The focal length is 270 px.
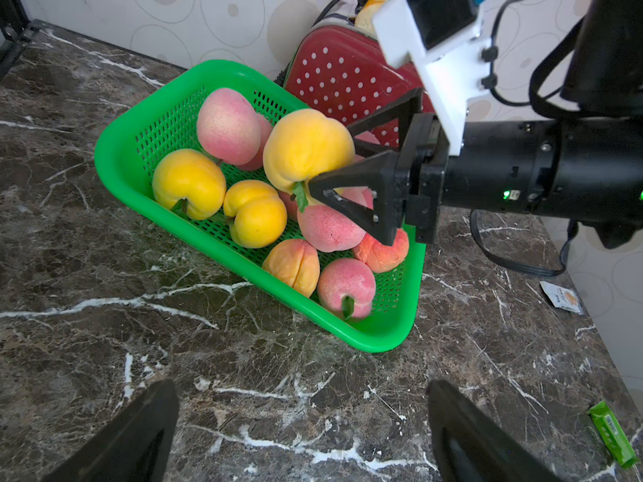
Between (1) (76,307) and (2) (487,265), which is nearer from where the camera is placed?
(1) (76,307)

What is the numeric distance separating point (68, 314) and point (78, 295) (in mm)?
19

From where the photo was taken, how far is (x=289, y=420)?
0.301 metres

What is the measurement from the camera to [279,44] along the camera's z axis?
0.489m

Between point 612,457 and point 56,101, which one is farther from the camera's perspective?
point 612,457

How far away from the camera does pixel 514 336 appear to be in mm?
520

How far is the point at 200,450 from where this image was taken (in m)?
0.255

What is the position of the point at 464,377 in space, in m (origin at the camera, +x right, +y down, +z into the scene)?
(0.216, 0.195, 0.430)

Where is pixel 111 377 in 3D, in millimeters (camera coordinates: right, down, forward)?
(-205, 125, 247)

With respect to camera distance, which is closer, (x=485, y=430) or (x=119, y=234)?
(x=485, y=430)

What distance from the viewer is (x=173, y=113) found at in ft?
1.039

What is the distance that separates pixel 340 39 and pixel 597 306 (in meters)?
0.821

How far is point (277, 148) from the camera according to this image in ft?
0.738

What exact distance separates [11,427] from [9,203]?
0.214 m

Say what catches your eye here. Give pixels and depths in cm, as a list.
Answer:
- yellow peach [305,150]: 22.0 cm

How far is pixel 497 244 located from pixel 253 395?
23.14 inches

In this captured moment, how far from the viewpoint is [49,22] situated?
40.6 centimetres

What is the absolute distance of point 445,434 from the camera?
8.8 cm
